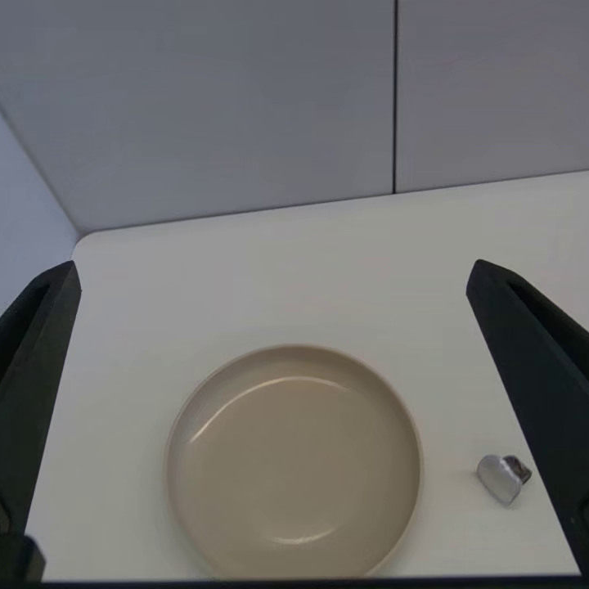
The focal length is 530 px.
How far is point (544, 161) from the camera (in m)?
0.585
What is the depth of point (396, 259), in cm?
57.4
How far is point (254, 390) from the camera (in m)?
0.500
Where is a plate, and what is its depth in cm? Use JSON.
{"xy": [293, 477], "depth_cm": 44.5}
